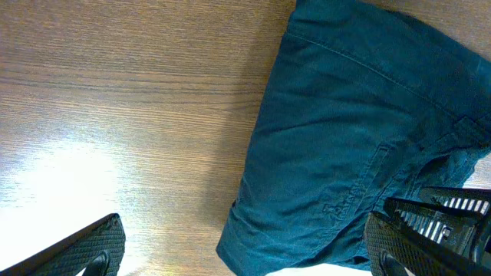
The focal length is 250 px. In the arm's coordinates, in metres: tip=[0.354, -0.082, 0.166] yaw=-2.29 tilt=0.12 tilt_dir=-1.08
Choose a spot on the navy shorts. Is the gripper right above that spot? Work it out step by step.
Navy shorts: at (372, 129)
Going straight down, the gripper lands at: (238, 113)
Offset right in the picture: about 0.137 m
Offset up in the picture: about -0.013 m
Picture right, in the arm's axes = (cos(yaw), sin(yaw)) = (cos(-2.29), sin(-2.29)) = (-0.659, -0.752)
Picture up, in the arm's axes = (-sin(yaw), cos(yaw)) = (0.752, -0.659)
Move = offset right * picture right + offset up * picture up = 0.137 * (-0.659, -0.752) + (-0.013) * (0.752, -0.659) = (-0.100, -0.094) m
New position = tip + move = (0.354, -0.082) + (-0.100, -0.094) = (0.254, -0.176) m
Length of the move = sqrt((-0.100)^2 + (-0.094)^2) = 0.137 m
Lined up (within 0.02 m)? 0.137 >= 0.02, so no
